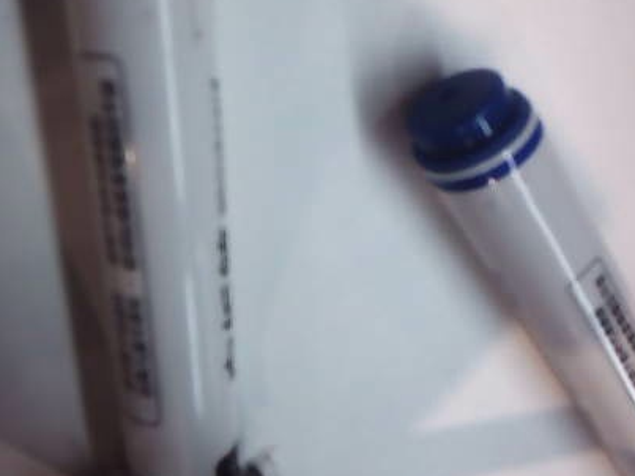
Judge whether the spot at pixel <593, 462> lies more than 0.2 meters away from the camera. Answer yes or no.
no
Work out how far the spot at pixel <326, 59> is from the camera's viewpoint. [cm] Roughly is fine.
Roughly 9 centimeters.
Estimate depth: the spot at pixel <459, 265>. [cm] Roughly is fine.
Around 11 centimeters.
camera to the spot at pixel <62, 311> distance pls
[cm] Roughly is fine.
Its depth is about 9 centimeters.
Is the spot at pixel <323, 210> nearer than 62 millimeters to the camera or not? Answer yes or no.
no
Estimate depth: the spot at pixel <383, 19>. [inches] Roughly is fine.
Close to 4 inches.
